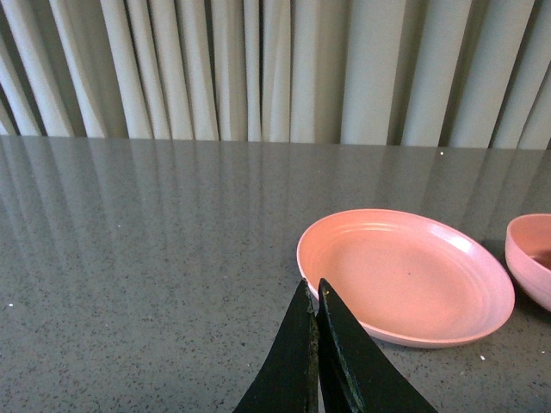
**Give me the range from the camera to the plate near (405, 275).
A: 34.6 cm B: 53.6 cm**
A

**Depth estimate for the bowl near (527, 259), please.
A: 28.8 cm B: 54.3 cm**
A

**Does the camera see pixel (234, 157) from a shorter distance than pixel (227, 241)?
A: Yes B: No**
B

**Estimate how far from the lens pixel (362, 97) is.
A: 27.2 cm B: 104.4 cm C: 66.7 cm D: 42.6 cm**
C

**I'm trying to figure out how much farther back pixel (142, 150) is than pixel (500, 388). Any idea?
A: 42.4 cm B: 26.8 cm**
A

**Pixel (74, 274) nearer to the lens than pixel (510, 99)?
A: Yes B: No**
A

